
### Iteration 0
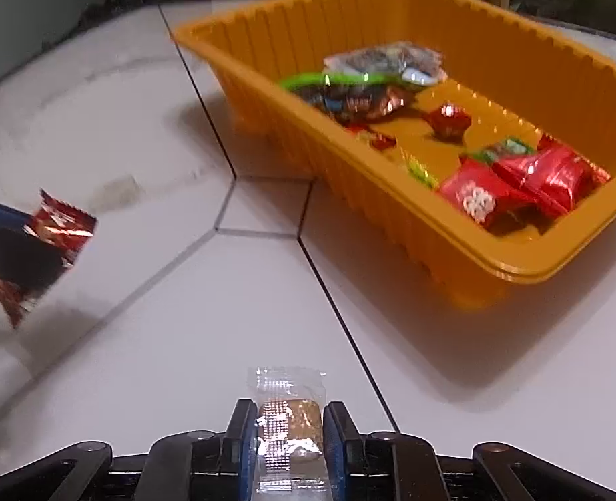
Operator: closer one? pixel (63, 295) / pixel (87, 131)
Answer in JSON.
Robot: {"value": "pixel (63, 295)"}
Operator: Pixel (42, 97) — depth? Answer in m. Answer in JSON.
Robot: {"value_m": 0.400}
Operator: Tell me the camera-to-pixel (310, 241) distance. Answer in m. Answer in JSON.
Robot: {"value_m": 0.252}
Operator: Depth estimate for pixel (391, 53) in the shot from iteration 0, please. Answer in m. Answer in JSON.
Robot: {"value_m": 0.347}
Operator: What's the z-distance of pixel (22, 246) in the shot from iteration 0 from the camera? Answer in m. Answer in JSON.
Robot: {"value_m": 0.156}

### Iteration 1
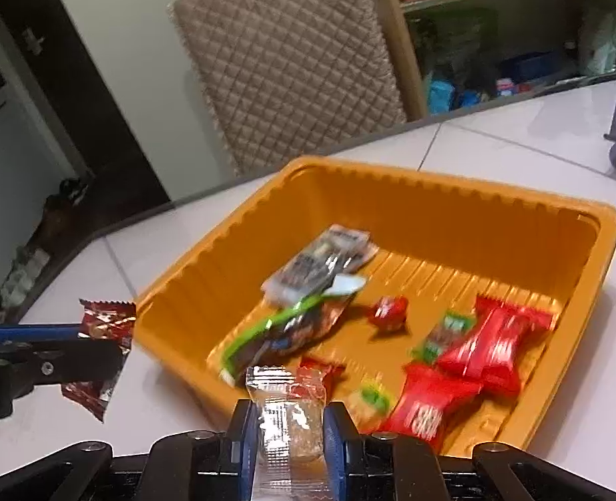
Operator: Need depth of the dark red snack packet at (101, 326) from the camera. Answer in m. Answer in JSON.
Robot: {"value_m": 0.208}
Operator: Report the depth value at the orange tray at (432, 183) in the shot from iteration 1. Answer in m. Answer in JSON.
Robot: {"value_m": 0.336}
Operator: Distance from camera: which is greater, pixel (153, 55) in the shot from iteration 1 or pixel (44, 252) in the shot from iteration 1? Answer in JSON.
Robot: {"value": "pixel (44, 252) in the shot from iteration 1"}
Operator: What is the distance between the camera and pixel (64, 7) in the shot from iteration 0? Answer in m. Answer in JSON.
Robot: {"value_m": 2.285}
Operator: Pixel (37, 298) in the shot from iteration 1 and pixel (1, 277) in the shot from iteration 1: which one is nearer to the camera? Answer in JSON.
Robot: {"value": "pixel (37, 298) in the shot from iteration 1"}
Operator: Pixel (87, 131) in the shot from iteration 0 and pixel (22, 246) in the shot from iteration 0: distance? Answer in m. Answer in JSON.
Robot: {"value_m": 0.219}
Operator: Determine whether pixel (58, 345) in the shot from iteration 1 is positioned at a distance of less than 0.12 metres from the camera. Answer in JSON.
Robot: {"value": false}
